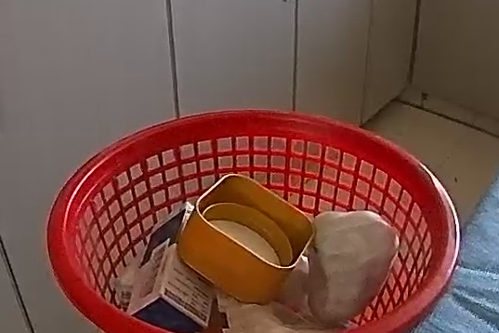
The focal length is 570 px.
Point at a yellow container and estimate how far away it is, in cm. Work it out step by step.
Pixel: (240, 202)
Edges: (195, 208), (292, 269)
Span in the image = √((292 - 195)² + (269 - 208)²) = 115 px
Actual span ≈ 6.6 cm
Distance from the camera = focal length × actual span / span in the image = 570 × 6.6 / 115 = 32.7 cm
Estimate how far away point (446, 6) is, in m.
1.53
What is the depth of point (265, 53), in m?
1.12
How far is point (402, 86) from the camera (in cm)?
174.9
